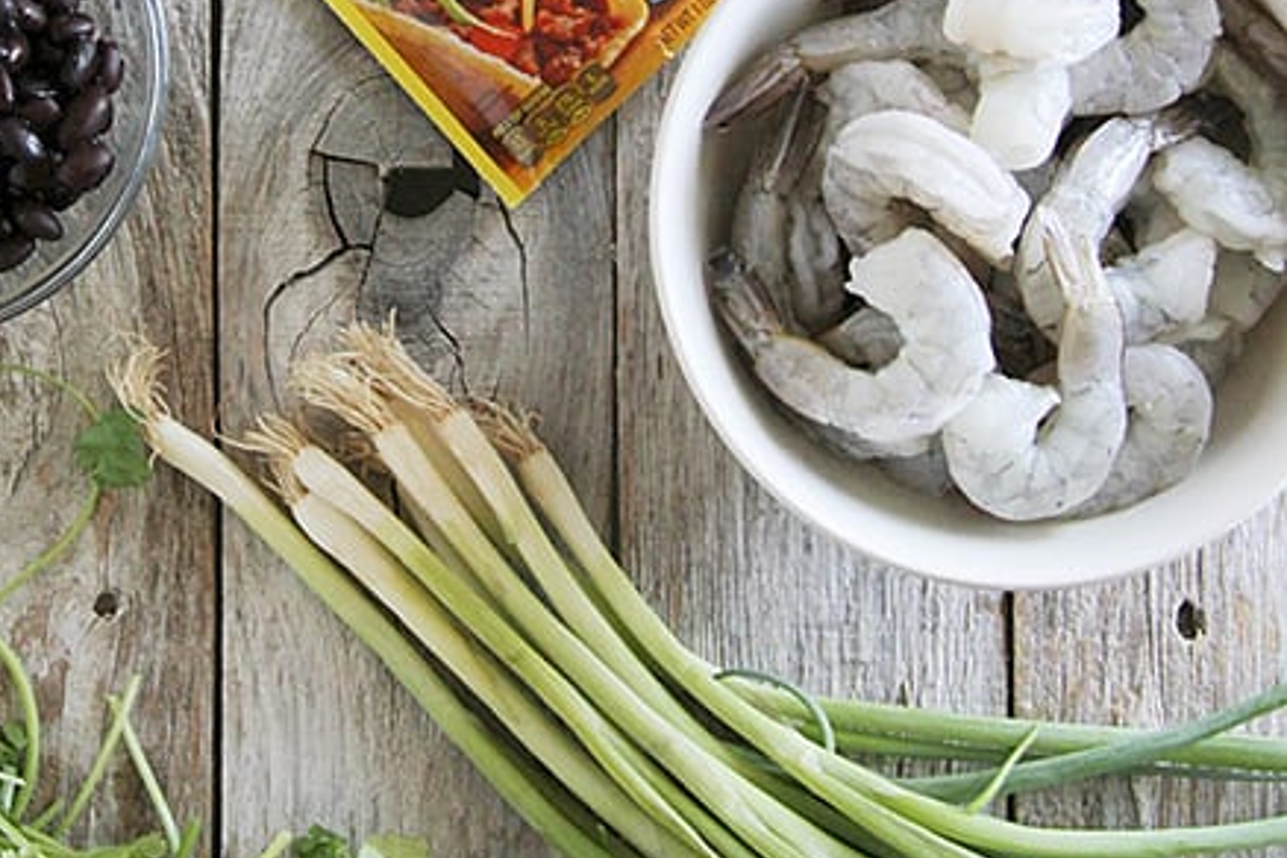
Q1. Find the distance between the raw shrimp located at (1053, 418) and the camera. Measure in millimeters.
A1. 743 millimeters

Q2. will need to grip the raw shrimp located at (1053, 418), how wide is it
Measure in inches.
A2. 1.1 inches

